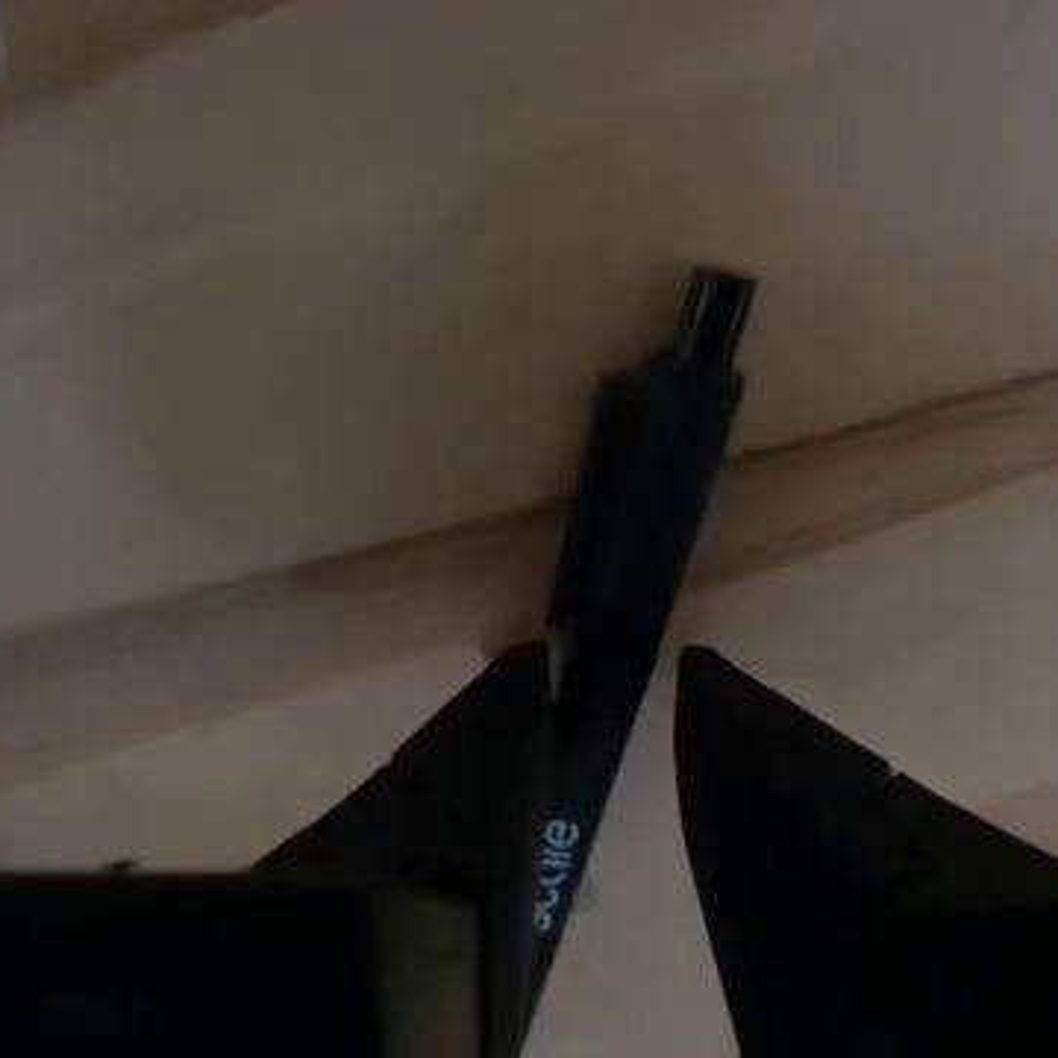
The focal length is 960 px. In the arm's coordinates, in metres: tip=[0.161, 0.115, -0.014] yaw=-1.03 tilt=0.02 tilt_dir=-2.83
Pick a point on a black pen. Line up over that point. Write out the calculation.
Black pen: pixel (618, 636)
Going straight down, the gripper lands at: (626, 703)
Error right in the picture ~ -0.002 m
Error up in the picture ~ 0.010 m
Picture right, in the arm's axes = (cos(yaw), sin(yaw)) = (cos(-1.03), sin(-1.03)) = (0.515, -0.857)
Picture up, in the arm's axes = (-sin(yaw), cos(yaw)) = (0.857, 0.515)
Move = error right * picture right + error up * picture up = -0.002 * (0.515, -0.857) + 0.010 * (0.857, 0.515) = (0.008, 0.007) m
Target = tip + move = (0.161, 0.115) + (0.008, 0.007) = (0.169, 0.122) m
Distance to move = sqrt(0.008**2 + 0.007**2) = 0.011 m
Lined up before the move (within 0.02 m)? 0.011 < 0.02, so yes
